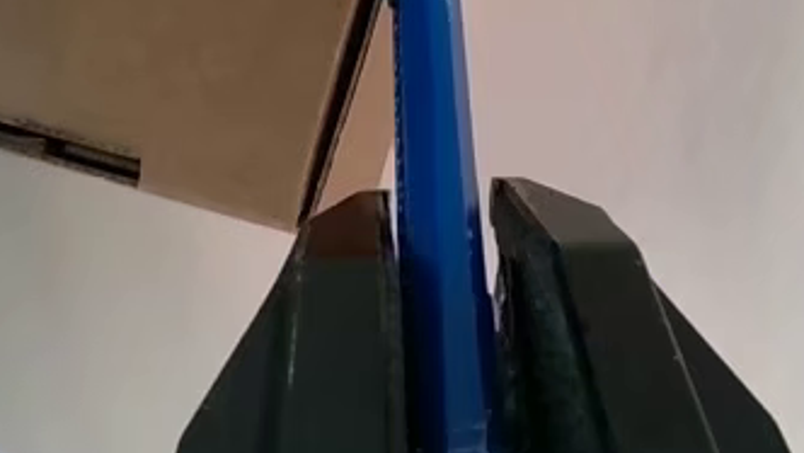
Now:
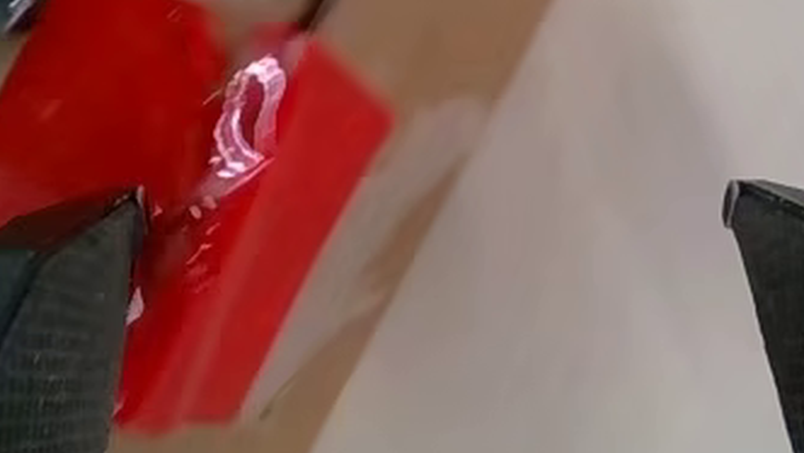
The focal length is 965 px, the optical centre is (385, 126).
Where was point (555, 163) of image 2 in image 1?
out of view
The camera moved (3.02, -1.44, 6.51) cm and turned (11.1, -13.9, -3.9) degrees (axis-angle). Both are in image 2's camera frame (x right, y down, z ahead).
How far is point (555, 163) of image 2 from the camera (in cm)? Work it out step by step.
Same point in image 1: out of view, so can't triangulate
Depth by eye ≈ 15.5 cm
